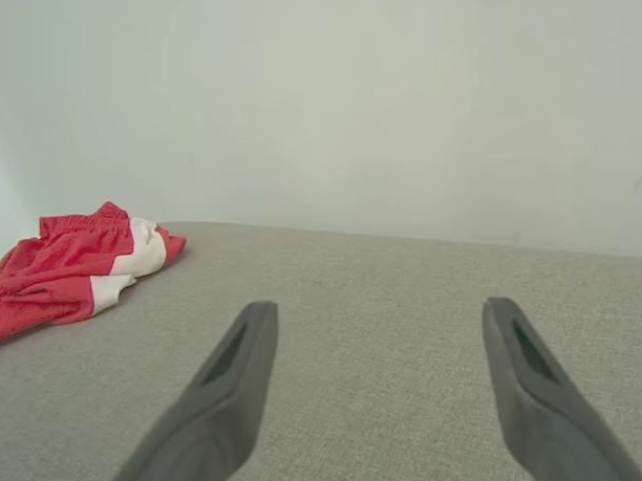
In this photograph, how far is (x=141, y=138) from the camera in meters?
0.83

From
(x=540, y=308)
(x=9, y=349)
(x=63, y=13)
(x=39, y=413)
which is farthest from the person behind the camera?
(x=63, y=13)

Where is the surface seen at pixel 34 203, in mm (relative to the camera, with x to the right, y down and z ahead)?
(-557, -68, 1105)

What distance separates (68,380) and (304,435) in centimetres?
18.0

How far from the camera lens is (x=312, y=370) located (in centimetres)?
28.0

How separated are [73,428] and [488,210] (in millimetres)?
426

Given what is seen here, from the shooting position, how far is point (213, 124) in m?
0.73

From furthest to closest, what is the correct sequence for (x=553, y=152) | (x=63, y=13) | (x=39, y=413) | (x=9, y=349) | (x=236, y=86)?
(x=63, y=13), (x=236, y=86), (x=553, y=152), (x=9, y=349), (x=39, y=413)

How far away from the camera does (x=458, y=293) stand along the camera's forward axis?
0.32 meters

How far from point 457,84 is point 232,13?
28.6 cm

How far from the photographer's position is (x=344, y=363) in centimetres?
28.0

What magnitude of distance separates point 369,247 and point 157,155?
19.75 inches

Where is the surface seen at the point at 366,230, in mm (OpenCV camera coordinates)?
(58, -14, 648)

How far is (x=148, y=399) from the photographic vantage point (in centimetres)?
29.3

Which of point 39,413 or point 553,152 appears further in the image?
point 553,152

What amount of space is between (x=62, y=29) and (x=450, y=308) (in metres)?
0.77

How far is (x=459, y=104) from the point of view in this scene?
519 mm

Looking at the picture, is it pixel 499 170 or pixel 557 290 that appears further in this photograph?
pixel 499 170

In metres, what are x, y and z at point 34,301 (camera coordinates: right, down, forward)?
(-0.213, 0.047, 0.414)

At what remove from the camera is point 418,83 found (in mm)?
537

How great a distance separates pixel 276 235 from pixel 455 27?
259 millimetres

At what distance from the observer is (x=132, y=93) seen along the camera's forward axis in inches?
31.45

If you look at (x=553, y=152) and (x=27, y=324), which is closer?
(x=27, y=324)
